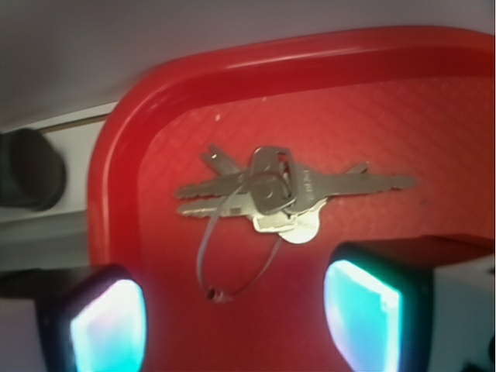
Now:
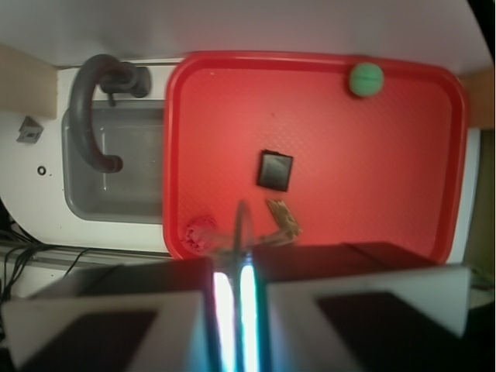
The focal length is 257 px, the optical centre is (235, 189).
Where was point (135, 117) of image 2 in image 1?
[31, 267]
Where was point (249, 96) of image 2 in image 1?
[344, 161]
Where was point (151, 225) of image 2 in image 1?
out of view
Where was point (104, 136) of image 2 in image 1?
out of view
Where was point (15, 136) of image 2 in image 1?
out of view
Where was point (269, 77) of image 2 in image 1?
[387, 99]
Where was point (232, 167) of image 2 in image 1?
out of view
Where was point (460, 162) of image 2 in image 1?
out of view
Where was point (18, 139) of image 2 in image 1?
out of view
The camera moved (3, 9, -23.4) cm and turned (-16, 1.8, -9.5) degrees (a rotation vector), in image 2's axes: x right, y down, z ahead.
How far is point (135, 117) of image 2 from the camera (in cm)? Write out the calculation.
In image 1: (31, 267)
Lens distortion: too large to triangulate
Estimated depth ~ 35.9 cm
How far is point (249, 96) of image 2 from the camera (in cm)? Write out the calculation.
In image 1: (344, 161)
Lens distortion: small
Without the rotation = (344, 161) rotated by (16, -1.8, 9.5) degrees = (350, 105)
Parallax in x = 350 - 249 = 101 px
Pixels from centre = 350 - 235 = 115 px
Depth = (focal length * move right - pixels from centre * move ahead) / parallax = (257 * 3 - 115 * (-23.4)) / 101 = (771 - (-2691)) / 101 = 3462 / 101 = 34.3 cm
